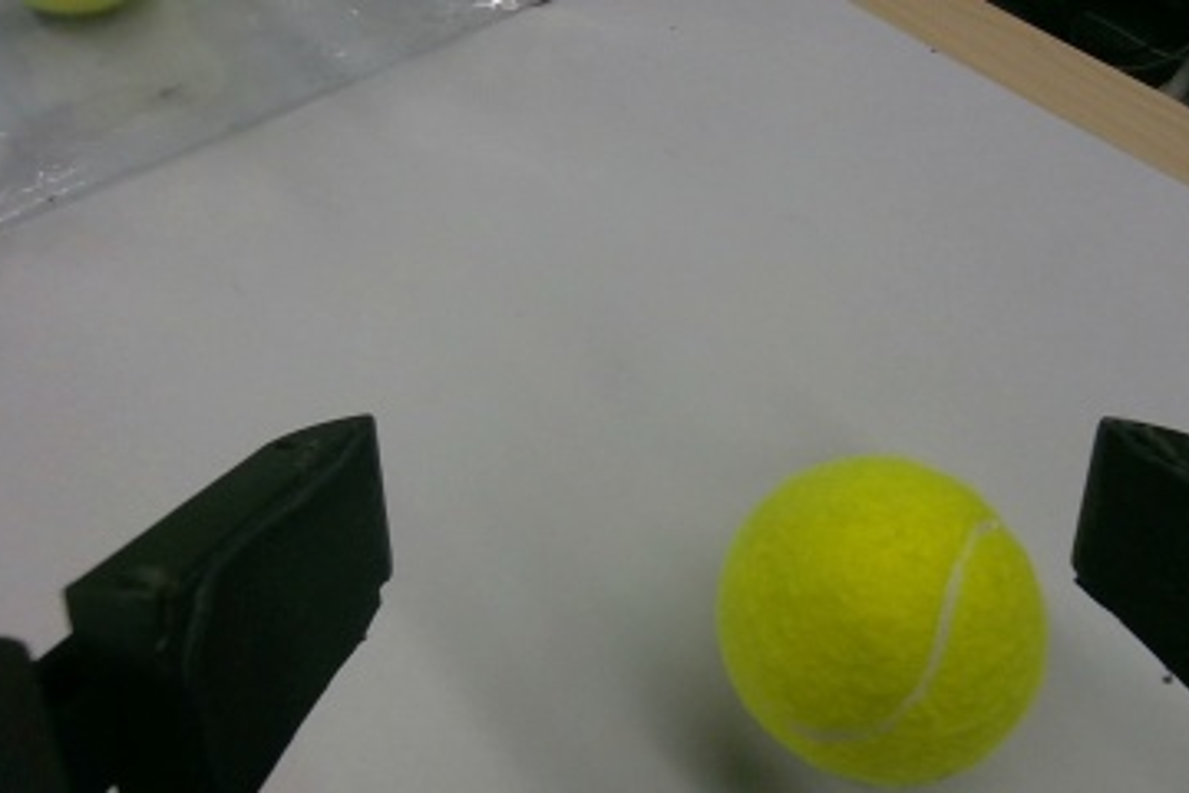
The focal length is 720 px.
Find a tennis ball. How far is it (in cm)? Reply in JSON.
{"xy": [883, 606], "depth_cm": 12.5}
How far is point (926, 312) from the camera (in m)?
0.24
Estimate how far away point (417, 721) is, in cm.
16.8
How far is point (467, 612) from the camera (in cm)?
18.2
